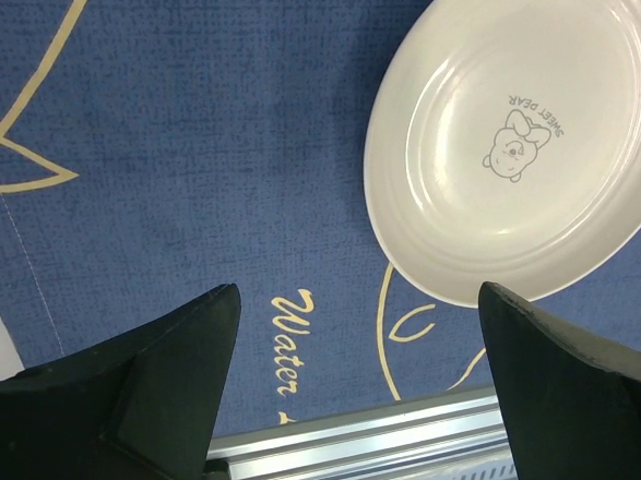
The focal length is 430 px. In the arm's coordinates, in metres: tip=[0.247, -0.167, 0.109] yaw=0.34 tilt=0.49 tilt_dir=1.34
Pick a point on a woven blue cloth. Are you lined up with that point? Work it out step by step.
Woven blue cloth: at (182, 146)
Where the gripper would land: (311, 200)
Gap right in the picture ≈ -0.060 m
Gap up in the picture ≈ 0.034 m
Picture right, in the arm's axes = (cos(yaw), sin(yaw)) = (cos(0.34), sin(0.34)) = (0.943, 0.333)
Picture up, in the arm's axes = (-sin(yaw), cos(yaw)) = (-0.333, 0.943)
Move = gap right × picture right + gap up × picture up = -0.060 × (0.943, 0.333) + 0.034 × (-0.333, 0.943) = (-0.068, 0.012) m
Goal = tip + move = (0.247, -0.167) + (-0.068, 0.012) = (0.179, -0.155) m
Distance to move = √((-0.068)² + 0.012²) = 0.069 m
Lined up (within 0.02 m)? 0.069 ≥ 0.02, so no
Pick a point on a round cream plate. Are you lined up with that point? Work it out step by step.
Round cream plate: at (532, 127)
Where the gripper would land: (311, 200)
Gap right in the picture ≈ 0.127 m
Gap up in the picture ≈ 0.032 m
Picture right, in the arm's axes = (cos(yaw), sin(yaw)) = (cos(0.34), sin(0.34)) = (0.943, 0.333)
Picture up, in the arm's axes = (-sin(yaw), cos(yaw)) = (-0.333, 0.943)
Move = gap right × picture right + gap up × picture up = 0.127 × (0.943, 0.333) + 0.032 × (-0.333, 0.943) = (0.109, 0.072) m
Goal = tip + move = (0.247, -0.167) + (0.109, 0.072) = (0.356, -0.095) m
Distance to move = √(0.109² + 0.072²) = 0.131 m
Lined up (within 0.02 m)? 0.131 ≥ 0.02, so no
